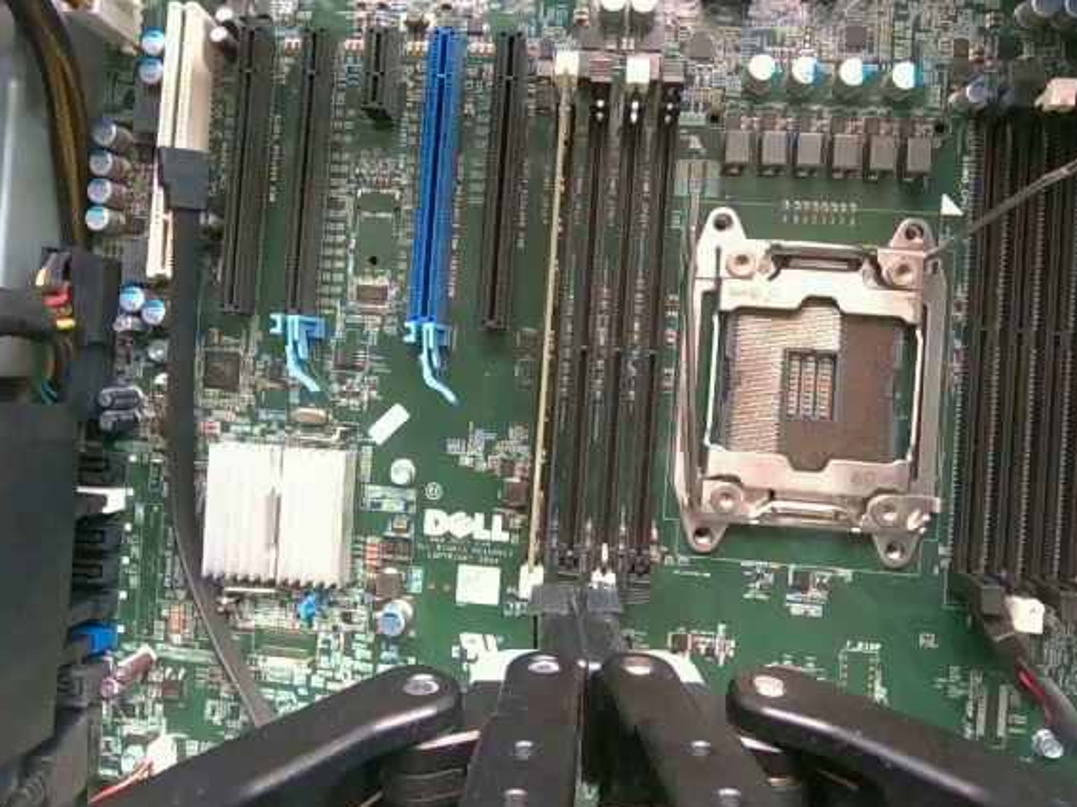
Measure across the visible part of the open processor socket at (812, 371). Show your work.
Actual size ~ 8.3 cm
Edge pixels: (803, 527), (820, 244)
Size in the image = sqrt((820 - 803)**2 + (527 - 244)**2) = 284 px
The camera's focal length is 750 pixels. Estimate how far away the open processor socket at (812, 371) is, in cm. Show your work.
Distance from the camera = focal length * actual size / size in the image = 750 * 8.3 / 284 = 21.9 cm
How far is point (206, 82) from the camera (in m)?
0.235
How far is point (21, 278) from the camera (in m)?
0.225
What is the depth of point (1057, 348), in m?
0.215
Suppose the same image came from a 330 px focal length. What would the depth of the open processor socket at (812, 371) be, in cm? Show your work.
Distance from the camera = focal length * actual size / size in the image = 330 * 8.3 / 284 = 9.6 cm
